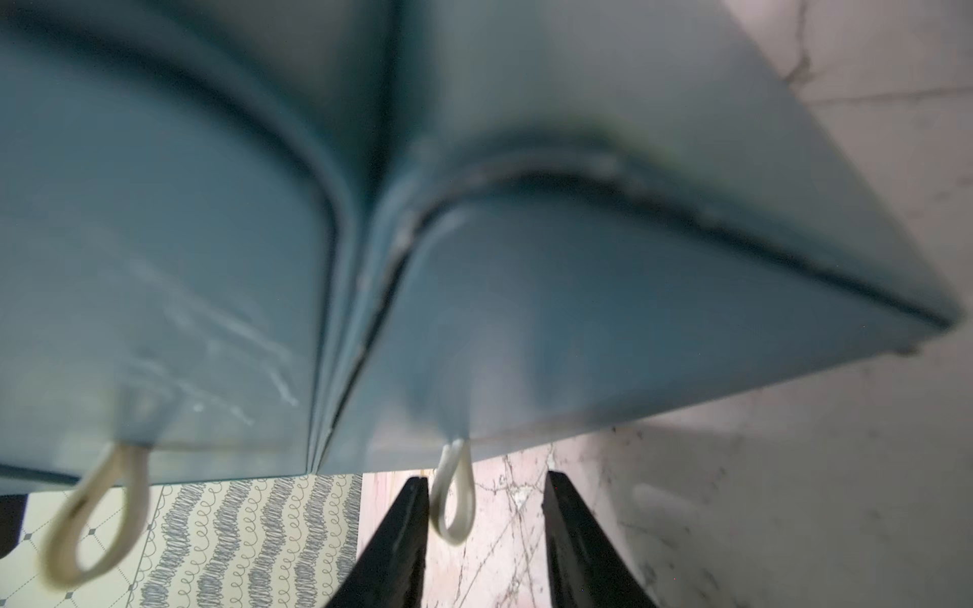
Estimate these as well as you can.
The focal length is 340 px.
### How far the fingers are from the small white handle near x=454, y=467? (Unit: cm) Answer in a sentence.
The gap from the gripper tips to the small white handle near x=454, y=467 is around 1.2 cm.

